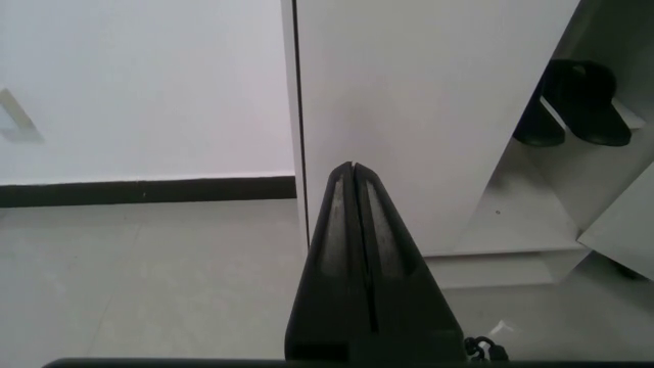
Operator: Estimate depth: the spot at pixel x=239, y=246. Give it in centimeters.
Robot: ~70.2 centimeters
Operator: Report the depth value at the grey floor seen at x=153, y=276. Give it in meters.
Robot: ~0.659 meters
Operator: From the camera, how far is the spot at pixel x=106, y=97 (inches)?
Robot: ~23.7 inches
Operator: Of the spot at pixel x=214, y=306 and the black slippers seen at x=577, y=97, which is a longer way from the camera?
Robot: the spot at pixel x=214, y=306
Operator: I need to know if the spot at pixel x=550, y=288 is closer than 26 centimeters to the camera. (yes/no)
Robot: no
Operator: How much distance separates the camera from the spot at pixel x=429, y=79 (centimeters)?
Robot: ~31.3 centimeters
